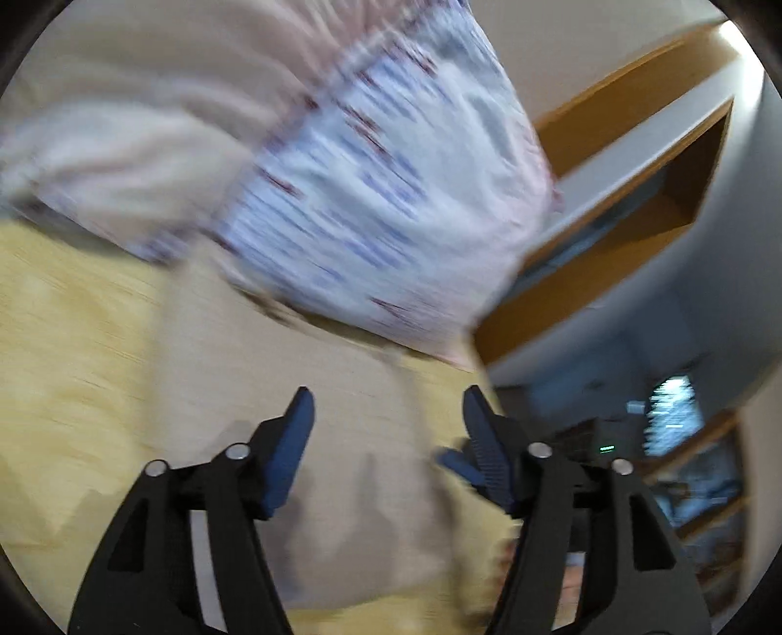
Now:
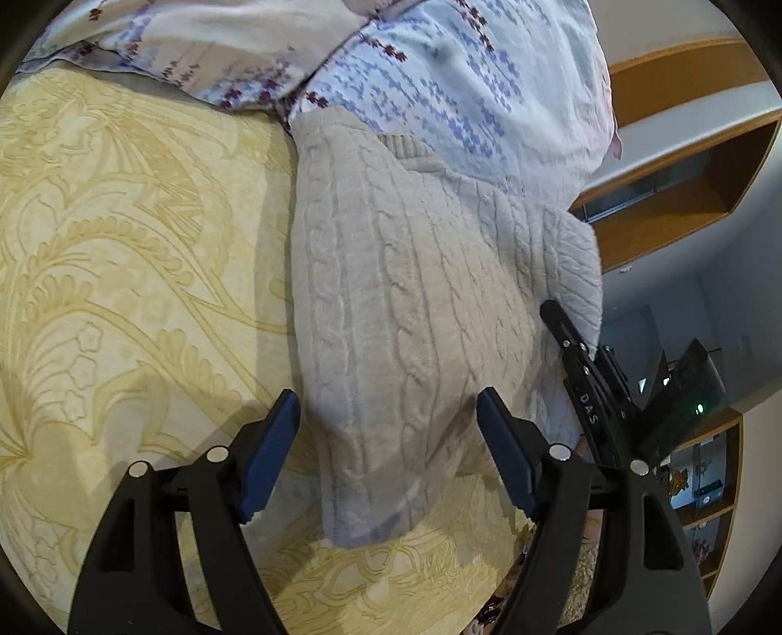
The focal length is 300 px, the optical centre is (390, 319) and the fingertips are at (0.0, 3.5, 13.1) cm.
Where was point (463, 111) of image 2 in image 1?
[365, 233]
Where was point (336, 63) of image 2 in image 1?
[243, 207]
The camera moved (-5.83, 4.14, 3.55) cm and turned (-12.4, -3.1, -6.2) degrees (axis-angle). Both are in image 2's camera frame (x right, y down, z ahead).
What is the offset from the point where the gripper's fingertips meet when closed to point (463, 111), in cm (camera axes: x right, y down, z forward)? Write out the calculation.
In image 1: (365, 233)
Lens distortion: too large to triangulate
Estimated depth ≈ 20.1 cm
Right of the camera ≈ 6.1 cm
Down from the camera ≈ -17.3 cm
Offset = (right, down, depth) - fingertips = (6.1, -17.3, 20.1) - (0.0, 3.5, 13.1) = (6.1, -20.8, 7.0) cm
If I closed now, would that point be between the fingertips? no
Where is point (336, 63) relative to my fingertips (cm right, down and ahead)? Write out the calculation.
In image 1: (243, 207)
Lens distortion: too large to triangulate
Estimated depth ≈ 16.2 cm
Right of the camera ≈ -4.0 cm
Down from the camera ≈ -19.3 cm
Offset = (right, down, depth) - fingertips = (-4.0, -19.3, 16.2) - (0.0, 3.5, 13.1) = (-4.0, -22.8, 3.1) cm
If I closed now, would that point be between the fingertips? no
